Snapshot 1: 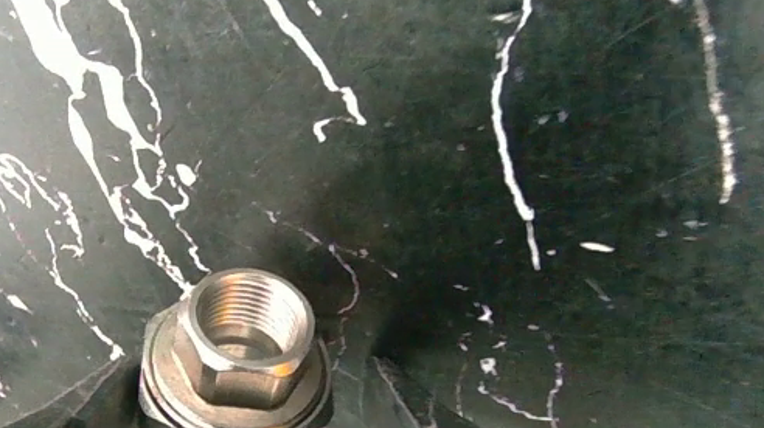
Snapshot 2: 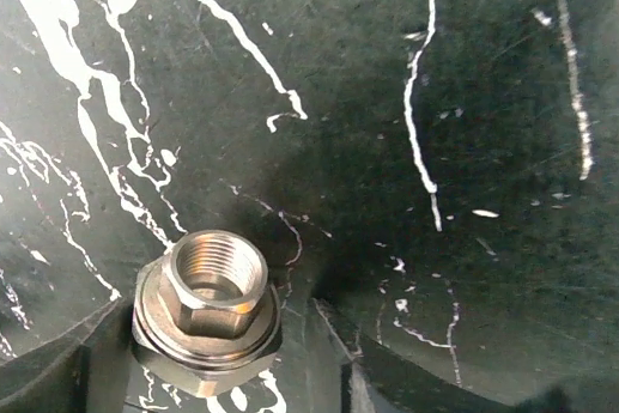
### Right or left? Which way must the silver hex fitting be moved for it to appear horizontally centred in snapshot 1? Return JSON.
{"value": "right"}

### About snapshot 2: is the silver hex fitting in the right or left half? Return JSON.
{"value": "left"}

